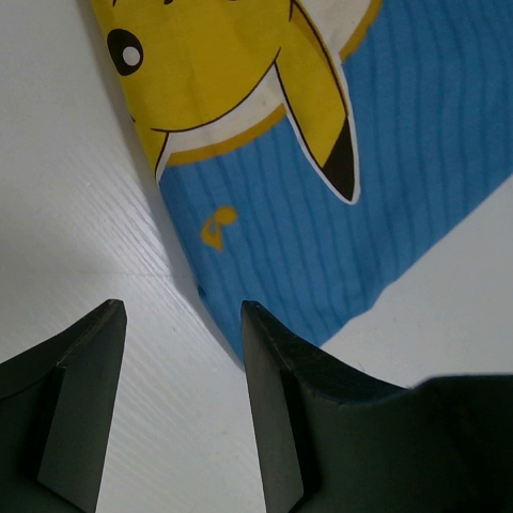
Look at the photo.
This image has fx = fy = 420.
<question>how far sideways is the blue cloth at pixel <440, 74> from the tool tip
(a) 5.2 inches left
(b) 5.2 inches right</question>
<answer>b</answer>
<question>What's the range from the camera to the blue cloth at pixel <440, 74>?
(a) 14.1 inches
(b) 23.6 inches
(c) 8.4 inches</question>
<answer>c</answer>
